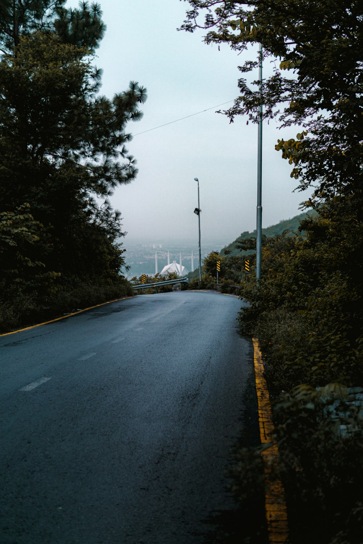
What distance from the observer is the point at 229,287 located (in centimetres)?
3625

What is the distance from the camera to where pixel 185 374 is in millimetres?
6902

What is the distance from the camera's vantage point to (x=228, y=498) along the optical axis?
3.39m

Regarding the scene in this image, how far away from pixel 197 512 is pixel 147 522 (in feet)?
1.28

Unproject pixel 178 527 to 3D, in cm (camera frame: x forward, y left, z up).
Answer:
(302, 2, -185)

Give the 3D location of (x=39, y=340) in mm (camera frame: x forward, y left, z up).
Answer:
(9562, 3254, -1558)

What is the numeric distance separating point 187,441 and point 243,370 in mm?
3050

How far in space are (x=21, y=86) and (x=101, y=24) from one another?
7069 mm

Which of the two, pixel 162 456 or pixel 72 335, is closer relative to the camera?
pixel 162 456

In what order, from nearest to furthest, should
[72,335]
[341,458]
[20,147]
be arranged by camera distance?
[341,458] → [72,335] → [20,147]

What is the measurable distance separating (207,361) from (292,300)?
3.85 meters

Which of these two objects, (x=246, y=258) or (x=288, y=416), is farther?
(x=246, y=258)

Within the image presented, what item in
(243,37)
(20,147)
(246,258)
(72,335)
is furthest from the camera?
(246,258)

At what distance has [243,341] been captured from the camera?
10.1 m

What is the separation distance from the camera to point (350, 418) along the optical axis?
3219mm

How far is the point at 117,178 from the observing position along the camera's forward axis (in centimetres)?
1803

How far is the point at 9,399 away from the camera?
5570 millimetres

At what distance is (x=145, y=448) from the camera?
424 centimetres

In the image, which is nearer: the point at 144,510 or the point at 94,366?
the point at 144,510

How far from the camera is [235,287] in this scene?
3400 cm

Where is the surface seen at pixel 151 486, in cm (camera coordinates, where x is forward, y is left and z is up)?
(356, 26, -183)

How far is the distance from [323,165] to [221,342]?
5193 millimetres

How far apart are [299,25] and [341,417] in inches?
219
